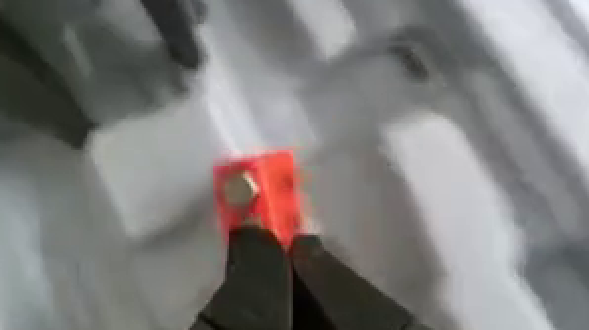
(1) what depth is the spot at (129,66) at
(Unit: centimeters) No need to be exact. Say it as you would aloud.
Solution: sixteen centimetres
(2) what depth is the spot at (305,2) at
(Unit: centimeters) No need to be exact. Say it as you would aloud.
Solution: sixteen centimetres
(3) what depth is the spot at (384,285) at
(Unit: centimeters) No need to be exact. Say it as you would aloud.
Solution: fourteen centimetres
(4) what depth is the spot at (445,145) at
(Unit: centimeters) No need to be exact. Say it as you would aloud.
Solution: fifteen centimetres
